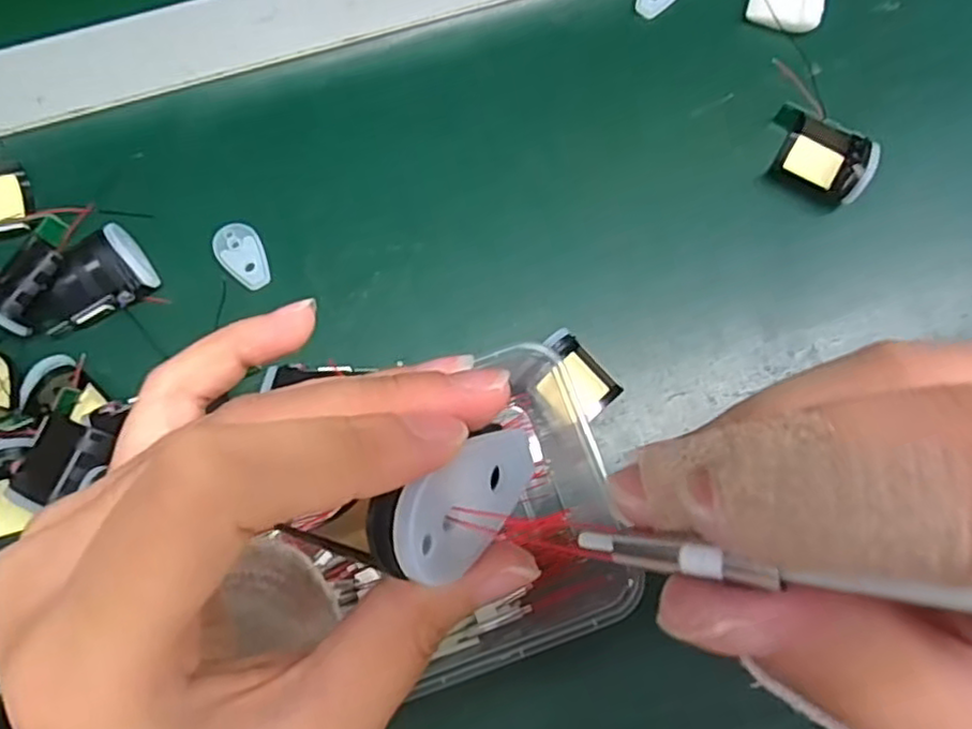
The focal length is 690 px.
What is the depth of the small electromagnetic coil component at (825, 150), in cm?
34.2
